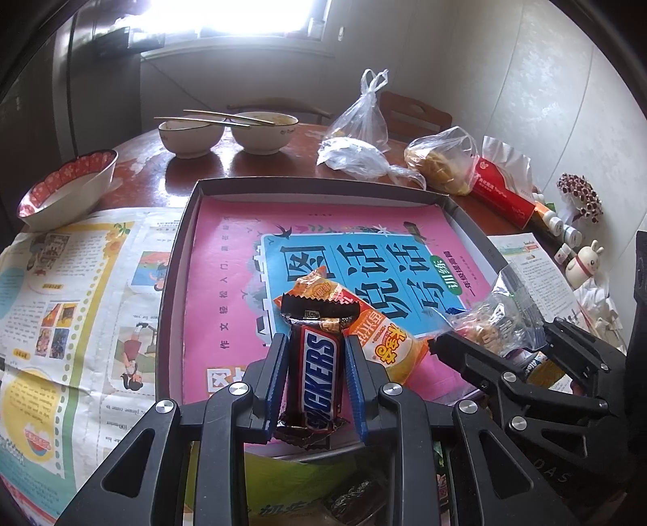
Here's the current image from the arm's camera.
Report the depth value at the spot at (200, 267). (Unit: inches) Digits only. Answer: 6.8
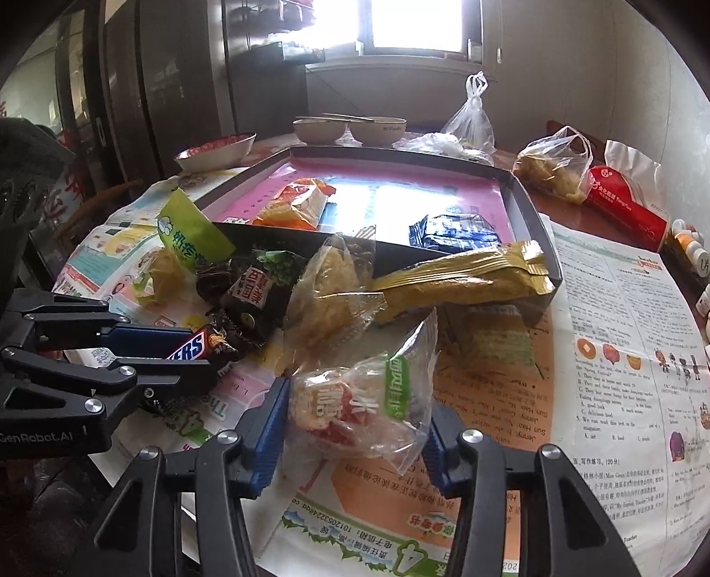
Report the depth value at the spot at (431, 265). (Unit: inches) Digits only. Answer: 5.4
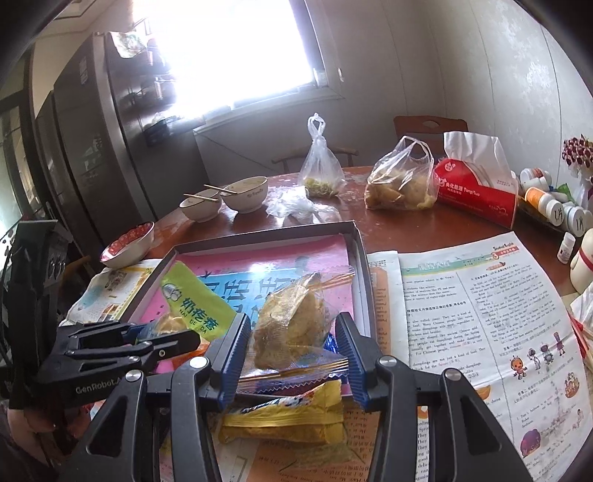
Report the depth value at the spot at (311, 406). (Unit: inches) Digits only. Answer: 4.5
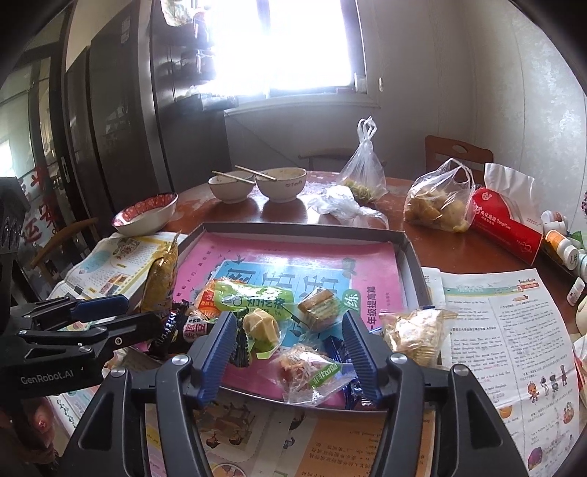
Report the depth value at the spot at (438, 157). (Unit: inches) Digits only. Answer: 34.0
